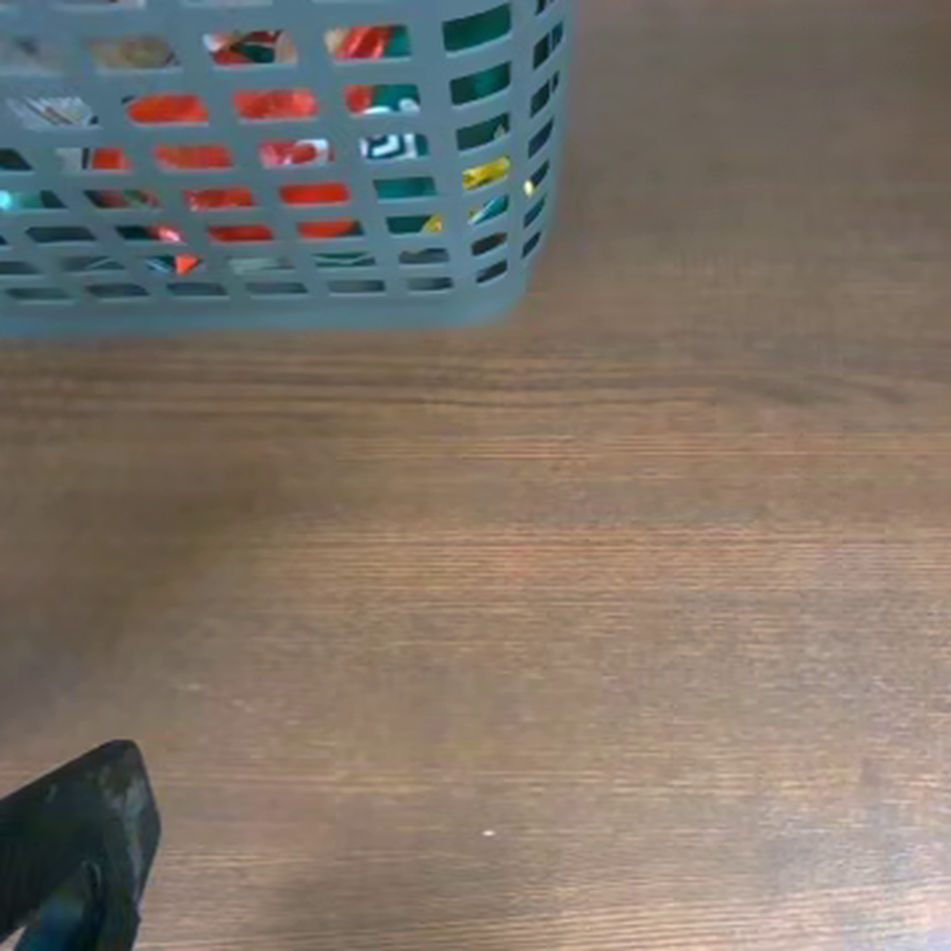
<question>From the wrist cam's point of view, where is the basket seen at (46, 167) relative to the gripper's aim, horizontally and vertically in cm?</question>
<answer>Left: 19.0 cm, up: 4.4 cm.</answer>
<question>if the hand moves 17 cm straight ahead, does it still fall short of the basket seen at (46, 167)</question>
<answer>Yes.</answer>
